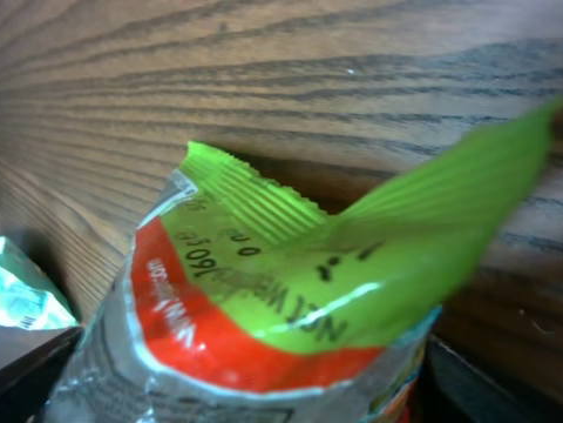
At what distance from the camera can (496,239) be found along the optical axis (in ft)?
0.320

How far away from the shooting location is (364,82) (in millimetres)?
109

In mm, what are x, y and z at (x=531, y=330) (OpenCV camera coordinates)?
(61, 29, 97)

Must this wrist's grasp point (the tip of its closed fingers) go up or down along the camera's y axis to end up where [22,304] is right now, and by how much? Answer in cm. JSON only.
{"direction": "down", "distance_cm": 2.4}

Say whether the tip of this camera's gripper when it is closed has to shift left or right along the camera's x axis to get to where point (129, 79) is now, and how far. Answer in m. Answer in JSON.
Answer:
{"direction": "left", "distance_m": 0.062}

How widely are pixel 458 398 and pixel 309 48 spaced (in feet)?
0.324

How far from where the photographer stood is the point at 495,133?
93 millimetres

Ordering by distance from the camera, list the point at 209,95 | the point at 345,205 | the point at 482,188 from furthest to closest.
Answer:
the point at 209,95
the point at 345,205
the point at 482,188

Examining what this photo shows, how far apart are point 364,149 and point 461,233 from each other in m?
0.037

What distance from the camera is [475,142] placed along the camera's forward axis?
0.096 meters

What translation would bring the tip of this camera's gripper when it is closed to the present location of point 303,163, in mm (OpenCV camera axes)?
(15, -50, 30)

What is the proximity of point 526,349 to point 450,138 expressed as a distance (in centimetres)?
5.6

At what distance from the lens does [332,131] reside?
0.384 feet

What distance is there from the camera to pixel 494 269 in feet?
0.326

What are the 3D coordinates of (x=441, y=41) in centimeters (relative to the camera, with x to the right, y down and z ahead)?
(3.9, -4.2, 9.6)

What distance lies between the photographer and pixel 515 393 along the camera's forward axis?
66 millimetres

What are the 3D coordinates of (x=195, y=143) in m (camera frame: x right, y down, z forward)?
(-0.034, -0.027, 0.148)

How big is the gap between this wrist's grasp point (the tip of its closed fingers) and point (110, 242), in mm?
140

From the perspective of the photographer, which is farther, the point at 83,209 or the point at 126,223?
the point at 83,209

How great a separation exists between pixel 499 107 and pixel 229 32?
0.291 feet

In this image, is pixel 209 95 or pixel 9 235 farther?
pixel 9 235

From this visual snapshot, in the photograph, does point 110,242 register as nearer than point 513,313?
No

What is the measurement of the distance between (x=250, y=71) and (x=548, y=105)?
85mm

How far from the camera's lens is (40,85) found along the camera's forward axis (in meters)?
0.220

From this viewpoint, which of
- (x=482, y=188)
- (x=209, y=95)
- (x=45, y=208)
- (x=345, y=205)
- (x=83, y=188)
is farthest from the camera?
(x=45, y=208)

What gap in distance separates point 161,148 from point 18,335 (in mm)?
284

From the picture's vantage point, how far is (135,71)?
165 millimetres
